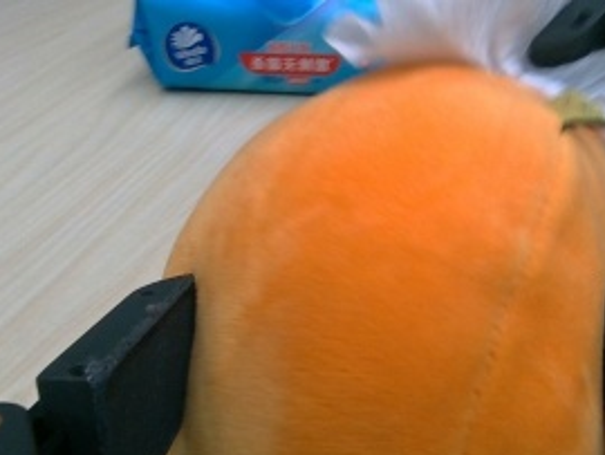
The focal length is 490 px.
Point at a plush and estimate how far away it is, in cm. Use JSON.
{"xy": [404, 243], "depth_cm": 7.8}
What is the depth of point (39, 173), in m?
0.27
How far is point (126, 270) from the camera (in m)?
0.22
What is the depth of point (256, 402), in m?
0.08
